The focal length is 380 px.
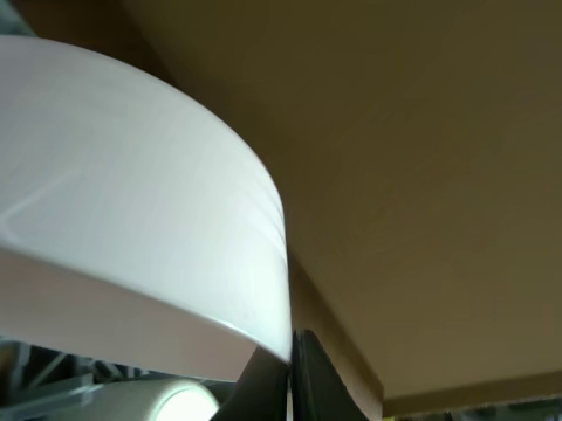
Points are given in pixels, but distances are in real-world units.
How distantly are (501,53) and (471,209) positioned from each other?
18.7 centimetres

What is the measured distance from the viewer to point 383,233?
20.76 inches

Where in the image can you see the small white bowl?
(93,211)

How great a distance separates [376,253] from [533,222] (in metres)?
0.20

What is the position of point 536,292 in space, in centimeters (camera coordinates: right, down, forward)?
(34.4, 11.1, 50.1)

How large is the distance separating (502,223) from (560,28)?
0.739ft

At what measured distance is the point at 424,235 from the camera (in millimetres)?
512

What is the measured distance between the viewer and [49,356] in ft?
0.82

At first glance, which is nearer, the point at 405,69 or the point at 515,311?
the point at 405,69

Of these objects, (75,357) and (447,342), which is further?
(447,342)

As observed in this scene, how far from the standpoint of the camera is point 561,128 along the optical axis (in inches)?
15.68

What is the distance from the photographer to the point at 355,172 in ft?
1.64

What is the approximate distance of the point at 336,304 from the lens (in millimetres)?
604

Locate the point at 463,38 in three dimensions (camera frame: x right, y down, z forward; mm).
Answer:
(193, -183, 395)

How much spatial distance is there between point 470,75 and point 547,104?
85mm

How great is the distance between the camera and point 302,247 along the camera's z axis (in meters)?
0.57

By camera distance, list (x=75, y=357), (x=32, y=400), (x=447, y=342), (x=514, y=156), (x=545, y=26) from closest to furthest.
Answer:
(x=32, y=400), (x=75, y=357), (x=545, y=26), (x=514, y=156), (x=447, y=342)

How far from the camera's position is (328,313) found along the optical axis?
60.6cm
